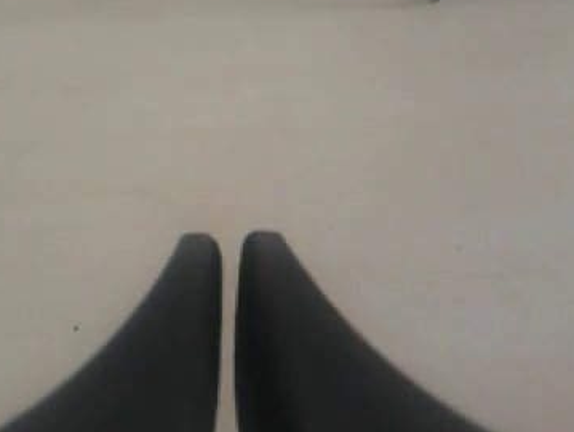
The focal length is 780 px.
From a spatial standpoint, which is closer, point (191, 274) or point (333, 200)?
point (191, 274)

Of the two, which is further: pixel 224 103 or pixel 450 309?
pixel 224 103

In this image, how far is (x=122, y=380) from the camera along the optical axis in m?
0.076

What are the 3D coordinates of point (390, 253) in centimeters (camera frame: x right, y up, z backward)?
(4.9, -1.7, -38.6)

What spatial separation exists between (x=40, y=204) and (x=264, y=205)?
11.8 cm

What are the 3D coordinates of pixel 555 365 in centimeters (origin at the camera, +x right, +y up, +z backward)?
(10.7, -5.9, -33.8)

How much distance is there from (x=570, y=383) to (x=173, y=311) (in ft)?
0.906

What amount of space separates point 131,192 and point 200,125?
0.071m

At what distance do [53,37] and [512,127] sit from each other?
32.2 cm

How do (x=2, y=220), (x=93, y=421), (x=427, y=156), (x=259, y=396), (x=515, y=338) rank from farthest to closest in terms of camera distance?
(x=427, y=156) → (x=2, y=220) → (x=515, y=338) → (x=259, y=396) → (x=93, y=421)

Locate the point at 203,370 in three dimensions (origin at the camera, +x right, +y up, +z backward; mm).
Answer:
(-8, -15, -80)

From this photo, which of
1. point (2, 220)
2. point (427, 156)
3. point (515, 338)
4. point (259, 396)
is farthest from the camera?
point (427, 156)

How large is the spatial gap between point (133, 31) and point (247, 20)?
0.278ft

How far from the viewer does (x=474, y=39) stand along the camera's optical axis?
0.547 m

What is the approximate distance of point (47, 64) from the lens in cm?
52.3

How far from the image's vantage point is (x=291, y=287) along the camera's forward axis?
9.8cm

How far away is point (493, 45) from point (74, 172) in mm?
295

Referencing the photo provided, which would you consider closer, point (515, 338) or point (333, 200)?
point (515, 338)

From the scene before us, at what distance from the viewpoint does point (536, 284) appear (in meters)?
0.372

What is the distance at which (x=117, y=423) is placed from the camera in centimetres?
6.7

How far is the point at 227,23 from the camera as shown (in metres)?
0.569

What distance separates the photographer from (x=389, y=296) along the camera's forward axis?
0.365 metres

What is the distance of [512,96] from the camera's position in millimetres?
489
